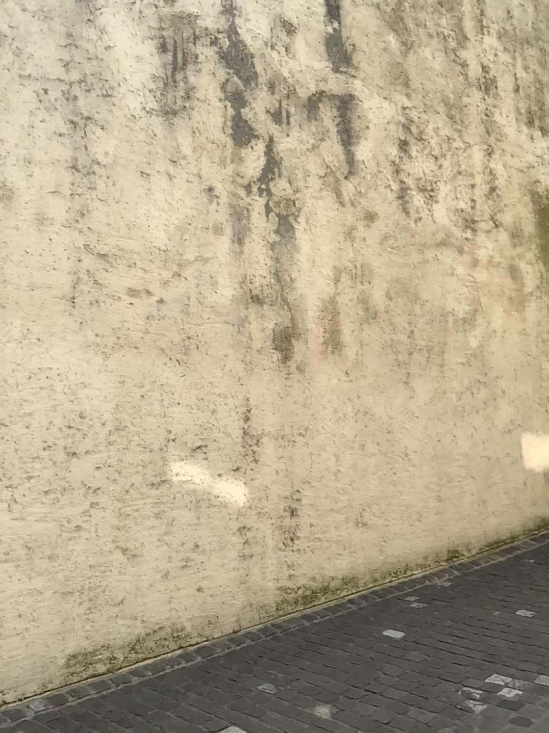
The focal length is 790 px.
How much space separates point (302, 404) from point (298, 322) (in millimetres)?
501

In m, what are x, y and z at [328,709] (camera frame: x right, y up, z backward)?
(0.23, -1.46, -3.32)

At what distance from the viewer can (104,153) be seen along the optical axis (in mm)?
4095

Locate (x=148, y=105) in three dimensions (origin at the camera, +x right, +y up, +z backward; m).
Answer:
(-0.69, 1.42, -4.33)

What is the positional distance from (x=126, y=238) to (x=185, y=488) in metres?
1.36

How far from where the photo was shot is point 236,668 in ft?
12.4

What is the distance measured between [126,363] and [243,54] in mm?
2163

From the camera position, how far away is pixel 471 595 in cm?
488

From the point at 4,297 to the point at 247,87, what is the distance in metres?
2.15

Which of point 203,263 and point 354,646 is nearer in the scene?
point 354,646

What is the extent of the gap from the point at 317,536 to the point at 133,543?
1323mm

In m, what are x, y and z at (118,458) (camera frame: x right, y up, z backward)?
(-0.79, -0.47, -3.94)

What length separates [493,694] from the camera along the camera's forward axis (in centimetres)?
344

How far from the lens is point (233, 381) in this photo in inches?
177

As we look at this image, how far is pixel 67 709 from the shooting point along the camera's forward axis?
3.34 m

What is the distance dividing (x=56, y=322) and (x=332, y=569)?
232cm

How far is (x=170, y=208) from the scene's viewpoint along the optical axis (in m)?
4.34

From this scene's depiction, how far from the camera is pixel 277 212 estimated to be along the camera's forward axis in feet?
16.0

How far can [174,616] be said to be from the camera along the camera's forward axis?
4.04 m
